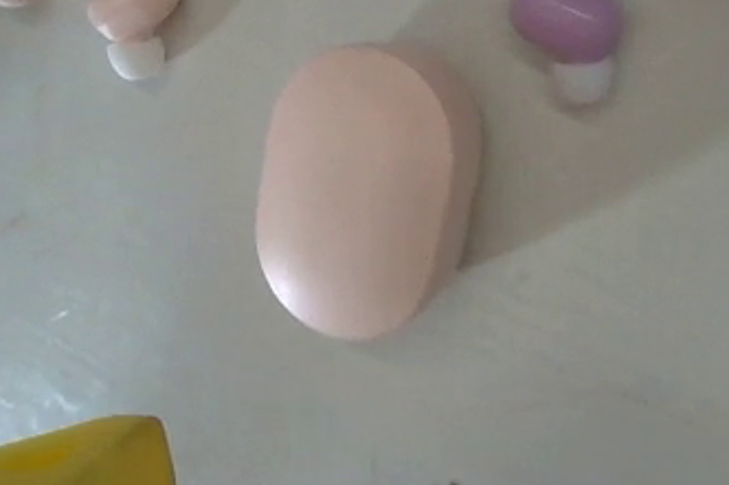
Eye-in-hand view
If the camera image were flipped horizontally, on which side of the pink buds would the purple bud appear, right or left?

left

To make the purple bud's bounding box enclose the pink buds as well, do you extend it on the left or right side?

left

